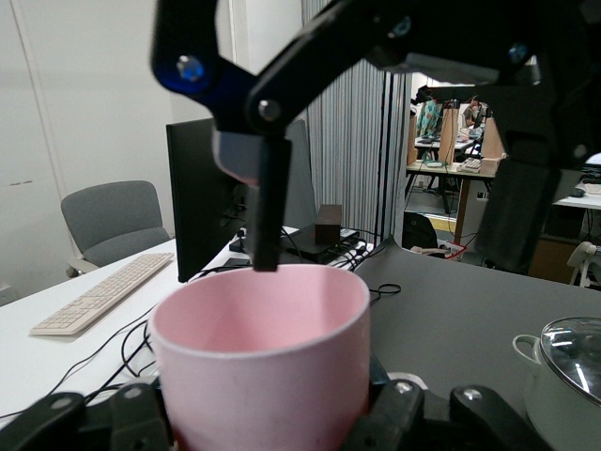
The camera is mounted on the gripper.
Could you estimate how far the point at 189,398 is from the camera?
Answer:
~9.5 centimetres
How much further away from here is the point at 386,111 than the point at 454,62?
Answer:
~103.0 centimetres
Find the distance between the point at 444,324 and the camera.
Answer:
~84.3 centimetres
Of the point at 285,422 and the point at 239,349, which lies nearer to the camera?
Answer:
The point at 285,422
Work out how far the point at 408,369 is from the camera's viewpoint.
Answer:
~70.5 centimetres
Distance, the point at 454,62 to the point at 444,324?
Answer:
~82.3 centimetres
